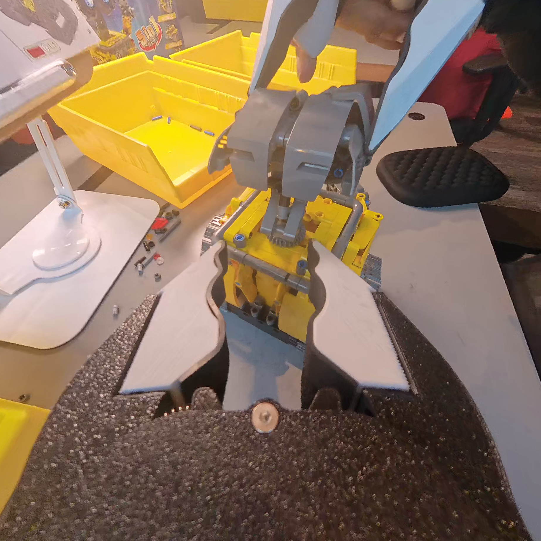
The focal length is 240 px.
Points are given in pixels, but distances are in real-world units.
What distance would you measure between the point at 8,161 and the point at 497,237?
206.1 centimetres

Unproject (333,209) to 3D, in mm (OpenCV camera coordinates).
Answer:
(48, -46, 175)

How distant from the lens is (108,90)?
424 millimetres

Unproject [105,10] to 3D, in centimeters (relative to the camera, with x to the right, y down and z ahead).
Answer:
(-29.3, -46.5, 41.9)

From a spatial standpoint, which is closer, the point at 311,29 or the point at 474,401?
the point at 311,29

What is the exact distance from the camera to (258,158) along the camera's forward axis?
122mm

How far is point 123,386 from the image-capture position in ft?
0.206

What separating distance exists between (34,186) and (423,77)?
0.531 m

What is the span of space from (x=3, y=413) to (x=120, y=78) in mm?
534

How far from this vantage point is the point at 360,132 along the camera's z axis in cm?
12.3

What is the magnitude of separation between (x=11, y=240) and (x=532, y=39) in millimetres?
600

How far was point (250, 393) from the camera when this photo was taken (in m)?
0.216

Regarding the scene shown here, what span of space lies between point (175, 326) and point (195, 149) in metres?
0.449

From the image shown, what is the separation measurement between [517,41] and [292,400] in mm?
376

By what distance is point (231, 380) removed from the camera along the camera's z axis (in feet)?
0.728

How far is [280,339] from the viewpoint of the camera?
0.233 m

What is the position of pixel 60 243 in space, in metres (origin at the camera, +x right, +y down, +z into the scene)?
(-0.265, -0.035, 0.303)

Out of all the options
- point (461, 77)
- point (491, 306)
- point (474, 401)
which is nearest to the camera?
point (474, 401)

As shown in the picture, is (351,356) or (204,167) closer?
(351,356)

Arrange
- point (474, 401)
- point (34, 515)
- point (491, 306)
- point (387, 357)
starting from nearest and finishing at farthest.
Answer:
1. point (34, 515)
2. point (387, 357)
3. point (474, 401)
4. point (491, 306)

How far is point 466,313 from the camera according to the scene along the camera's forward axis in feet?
0.834

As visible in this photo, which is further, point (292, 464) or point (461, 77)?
point (461, 77)

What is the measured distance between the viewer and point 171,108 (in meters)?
0.486
